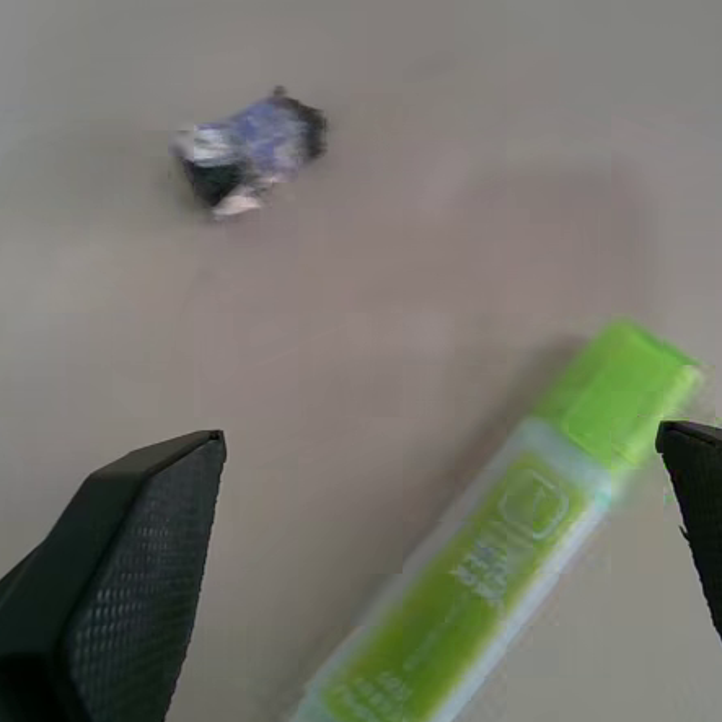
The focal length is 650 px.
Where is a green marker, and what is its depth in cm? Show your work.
Pixel: (501, 546)
Endpoints: (444, 516), (547, 594)
Span in the image = sqrt((547 - 444)^2 + (594 - 516)^2) = 129 px
Physical span ≈ 2.6 cm
Depth = focal length * physical span / span in the image = 650 * 2.6 / 129 = 13.1 cm
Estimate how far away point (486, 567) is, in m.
0.131
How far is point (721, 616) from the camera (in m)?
0.086
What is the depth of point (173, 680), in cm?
8.0
